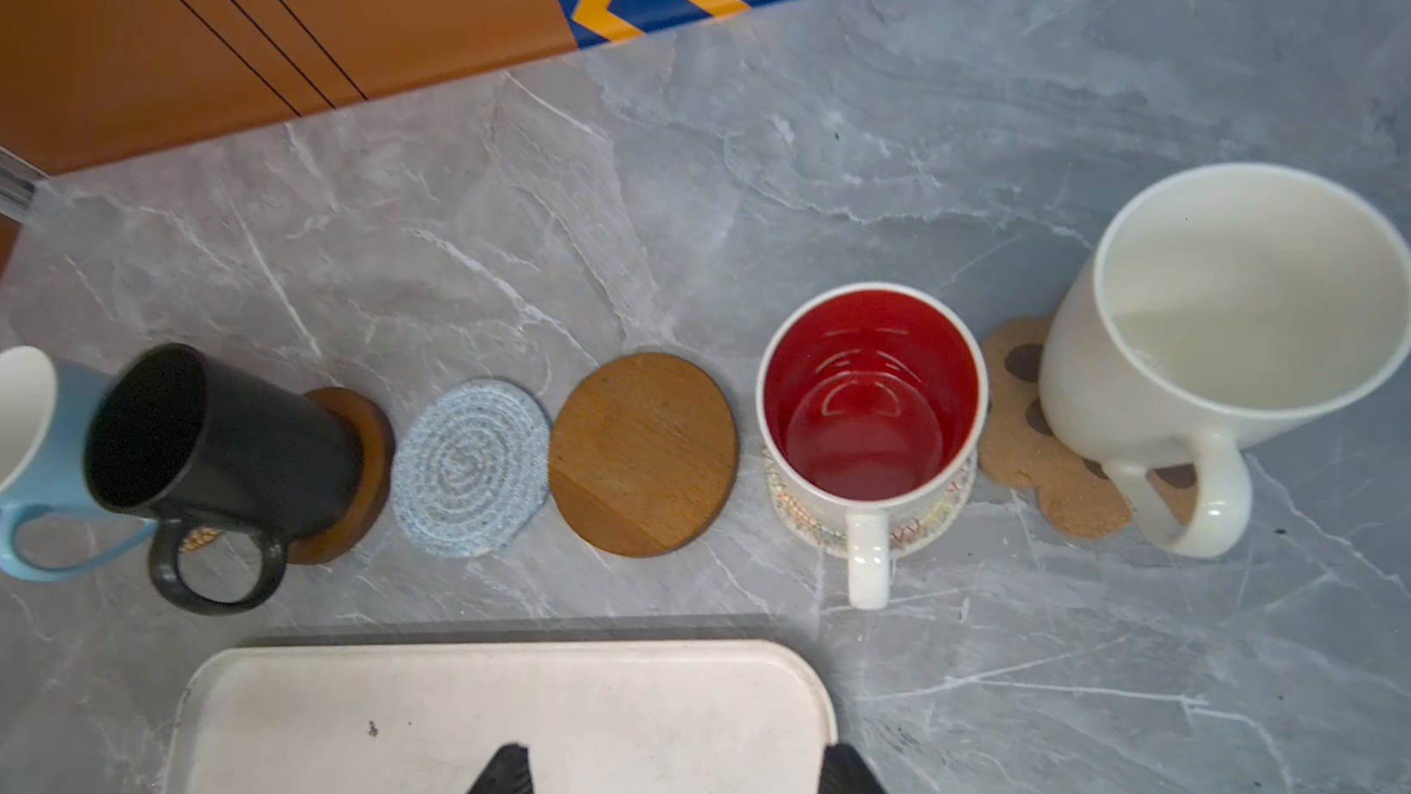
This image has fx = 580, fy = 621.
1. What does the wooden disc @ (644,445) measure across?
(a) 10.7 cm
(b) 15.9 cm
(a) 10.7 cm
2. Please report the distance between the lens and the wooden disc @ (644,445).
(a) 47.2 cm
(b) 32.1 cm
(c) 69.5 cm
(b) 32.1 cm
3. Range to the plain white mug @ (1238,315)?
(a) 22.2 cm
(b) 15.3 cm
(a) 22.2 cm
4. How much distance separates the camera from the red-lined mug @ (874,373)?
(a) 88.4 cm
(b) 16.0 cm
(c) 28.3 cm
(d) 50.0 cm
(c) 28.3 cm
